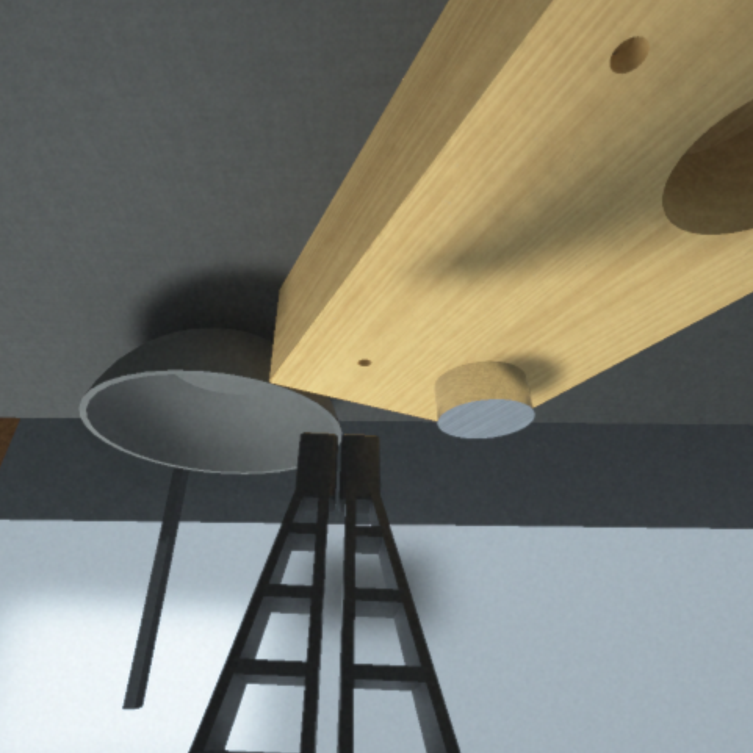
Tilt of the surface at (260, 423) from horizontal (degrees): 52°
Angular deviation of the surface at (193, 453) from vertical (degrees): 20°
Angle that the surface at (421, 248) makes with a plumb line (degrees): 90°
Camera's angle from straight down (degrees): 61°
